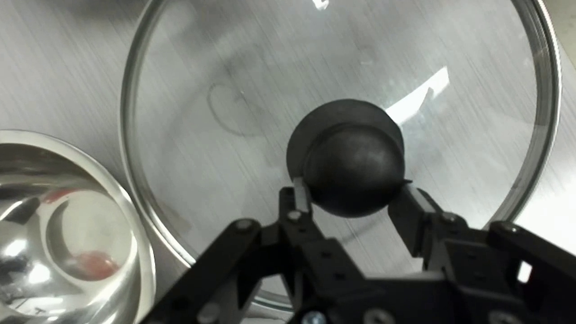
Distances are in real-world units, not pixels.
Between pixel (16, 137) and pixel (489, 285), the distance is 27.7 centimetres.
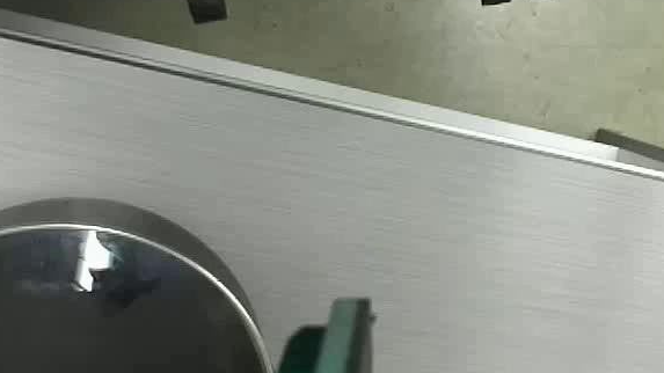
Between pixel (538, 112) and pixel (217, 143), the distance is 102.7 centimetres.
